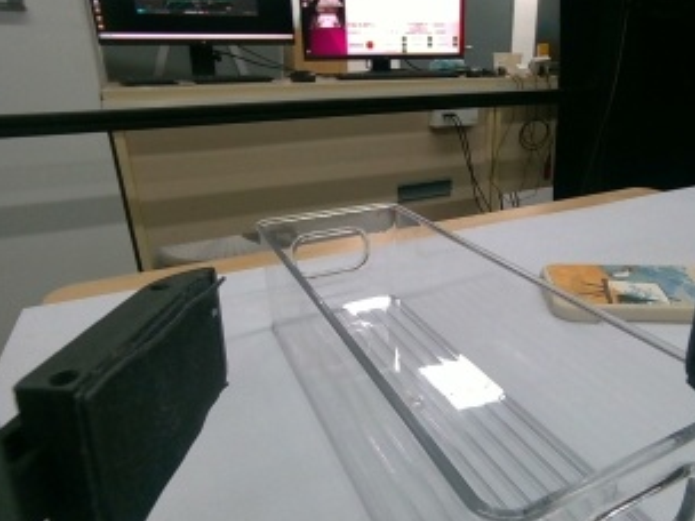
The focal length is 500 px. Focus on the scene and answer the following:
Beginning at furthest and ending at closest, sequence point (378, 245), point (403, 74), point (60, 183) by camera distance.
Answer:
point (403, 74) > point (60, 183) > point (378, 245)

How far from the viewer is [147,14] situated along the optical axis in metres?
1.568

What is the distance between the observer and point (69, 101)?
1.217 m

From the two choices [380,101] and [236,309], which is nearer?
[236,309]

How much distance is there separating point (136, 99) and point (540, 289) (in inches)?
50.55

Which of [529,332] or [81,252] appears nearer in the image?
[529,332]

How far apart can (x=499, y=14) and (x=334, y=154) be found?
8.971ft

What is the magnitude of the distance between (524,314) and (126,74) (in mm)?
2034

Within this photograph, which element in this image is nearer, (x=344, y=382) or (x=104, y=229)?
(x=344, y=382)

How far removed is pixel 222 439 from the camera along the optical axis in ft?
0.827

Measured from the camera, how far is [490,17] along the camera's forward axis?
349.3cm

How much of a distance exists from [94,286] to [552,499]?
1.546ft

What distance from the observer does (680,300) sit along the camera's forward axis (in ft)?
1.042

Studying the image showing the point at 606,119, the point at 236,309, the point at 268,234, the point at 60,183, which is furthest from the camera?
the point at 606,119

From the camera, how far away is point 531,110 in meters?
1.716

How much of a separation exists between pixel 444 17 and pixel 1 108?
137.9 cm

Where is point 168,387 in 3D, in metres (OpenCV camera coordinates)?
(-0.026, 0.019, 0.076)

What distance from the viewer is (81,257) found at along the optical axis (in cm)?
135.0

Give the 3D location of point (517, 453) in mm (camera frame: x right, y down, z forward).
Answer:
(77, 87, 216)

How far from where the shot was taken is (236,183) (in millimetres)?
1459

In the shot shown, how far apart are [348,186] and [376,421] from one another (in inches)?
56.49

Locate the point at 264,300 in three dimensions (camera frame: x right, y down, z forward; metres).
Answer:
(-0.063, 0.031, 0.394)

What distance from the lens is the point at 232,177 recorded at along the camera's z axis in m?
1.445
